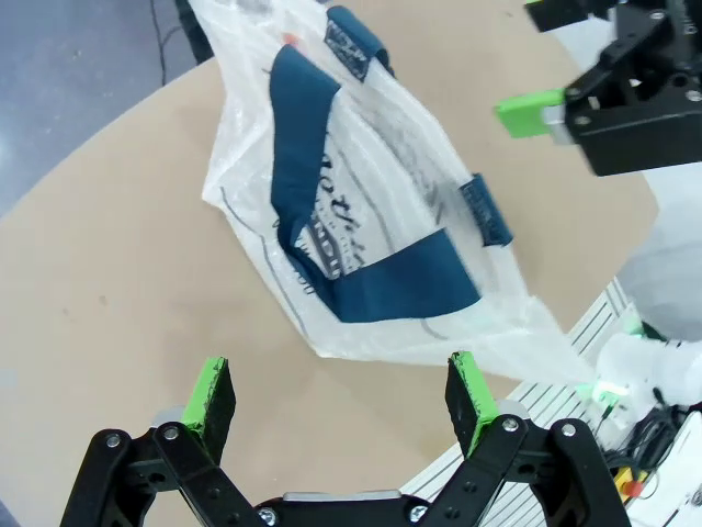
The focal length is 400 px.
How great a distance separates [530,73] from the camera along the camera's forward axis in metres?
0.541

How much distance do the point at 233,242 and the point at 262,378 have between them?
0.522 feet

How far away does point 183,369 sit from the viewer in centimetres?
41.9

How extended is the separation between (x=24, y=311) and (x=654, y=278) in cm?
194.0

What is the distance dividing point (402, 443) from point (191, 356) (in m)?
0.274

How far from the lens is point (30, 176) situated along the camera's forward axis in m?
1.152

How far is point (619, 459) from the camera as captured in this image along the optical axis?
0.663m

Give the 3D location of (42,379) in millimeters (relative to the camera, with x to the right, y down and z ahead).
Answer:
(-389, 139, 380)

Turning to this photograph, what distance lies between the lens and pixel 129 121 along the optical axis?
1.401ft

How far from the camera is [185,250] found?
1.410 ft

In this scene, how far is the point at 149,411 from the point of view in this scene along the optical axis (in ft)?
1.333

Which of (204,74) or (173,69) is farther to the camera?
(173,69)

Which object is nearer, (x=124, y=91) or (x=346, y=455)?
(x=346, y=455)

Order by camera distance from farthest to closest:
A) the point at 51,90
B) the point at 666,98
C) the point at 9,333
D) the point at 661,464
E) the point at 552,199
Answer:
the point at 51,90, the point at 661,464, the point at 552,199, the point at 9,333, the point at 666,98

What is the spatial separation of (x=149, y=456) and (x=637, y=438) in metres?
1.016

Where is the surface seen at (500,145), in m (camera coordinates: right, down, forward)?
(0.212, -0.174, 0.516)

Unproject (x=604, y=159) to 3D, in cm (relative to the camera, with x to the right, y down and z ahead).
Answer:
(9.8, -4.2, 12.8)

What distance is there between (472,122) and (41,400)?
2.254ft

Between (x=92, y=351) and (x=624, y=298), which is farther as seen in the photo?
(x=624, y=298)

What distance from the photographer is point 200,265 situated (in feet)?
1.416

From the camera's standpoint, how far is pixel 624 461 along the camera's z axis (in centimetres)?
65.7

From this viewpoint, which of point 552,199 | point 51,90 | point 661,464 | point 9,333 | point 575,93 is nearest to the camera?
point 575,93
